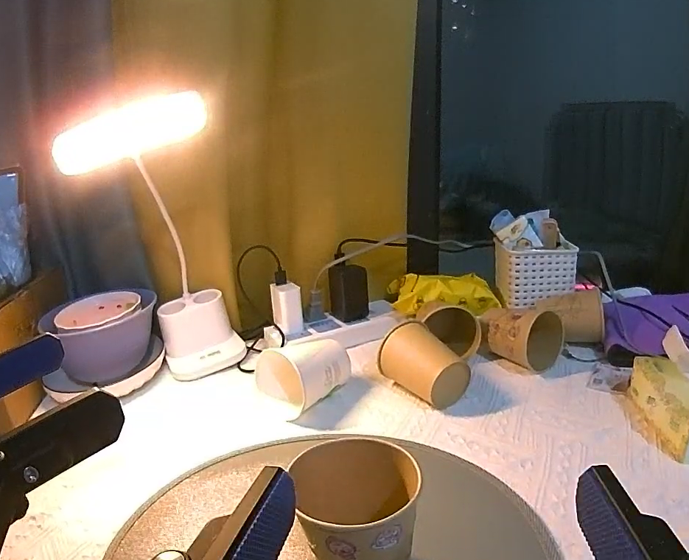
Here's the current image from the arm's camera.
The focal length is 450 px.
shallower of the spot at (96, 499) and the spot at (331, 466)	spot at (331, 466)
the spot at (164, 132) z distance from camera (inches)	16.0
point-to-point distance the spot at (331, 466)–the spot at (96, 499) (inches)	9.3
